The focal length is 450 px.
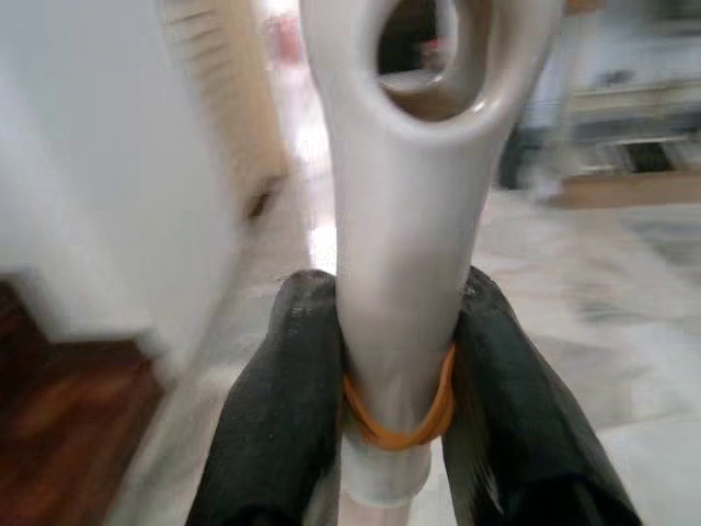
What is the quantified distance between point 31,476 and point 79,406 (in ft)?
0.414

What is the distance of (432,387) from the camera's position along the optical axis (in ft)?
0.244

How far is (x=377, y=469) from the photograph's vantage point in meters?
0.088

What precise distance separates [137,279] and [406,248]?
3.075ft

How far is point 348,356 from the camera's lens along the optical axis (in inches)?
2.88

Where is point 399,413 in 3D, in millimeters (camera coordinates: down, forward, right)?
(26, 75, 7)

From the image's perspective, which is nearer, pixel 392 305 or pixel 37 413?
pixel 392 305

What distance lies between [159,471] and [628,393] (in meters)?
0.964

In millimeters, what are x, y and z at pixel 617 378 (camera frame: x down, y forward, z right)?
(247, 944, 556)

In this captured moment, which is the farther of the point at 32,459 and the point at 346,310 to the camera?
the point at 32,459

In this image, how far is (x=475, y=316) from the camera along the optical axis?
0.073 m

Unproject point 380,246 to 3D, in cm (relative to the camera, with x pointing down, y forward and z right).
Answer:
(-0.2, 6.1, 0.4)

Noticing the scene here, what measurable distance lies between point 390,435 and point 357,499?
33 millimetres

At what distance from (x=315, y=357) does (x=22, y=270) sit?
39.31 inches

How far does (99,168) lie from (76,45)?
21.6 cm

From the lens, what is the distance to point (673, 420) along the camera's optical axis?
0.859 metres

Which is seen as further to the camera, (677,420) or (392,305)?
(677,420)

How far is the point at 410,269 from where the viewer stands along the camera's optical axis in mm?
62

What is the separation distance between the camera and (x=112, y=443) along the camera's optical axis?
31.16 inches

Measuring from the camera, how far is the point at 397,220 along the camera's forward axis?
59 millimetres

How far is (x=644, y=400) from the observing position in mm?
897
